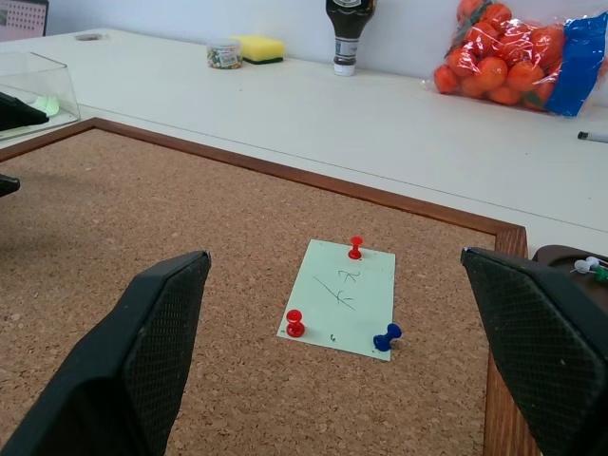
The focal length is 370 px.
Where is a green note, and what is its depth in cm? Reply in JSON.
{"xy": [339, 297], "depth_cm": 18.7}
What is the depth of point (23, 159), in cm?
29.9
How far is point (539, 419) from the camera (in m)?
0.07
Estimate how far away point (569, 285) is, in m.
0.07
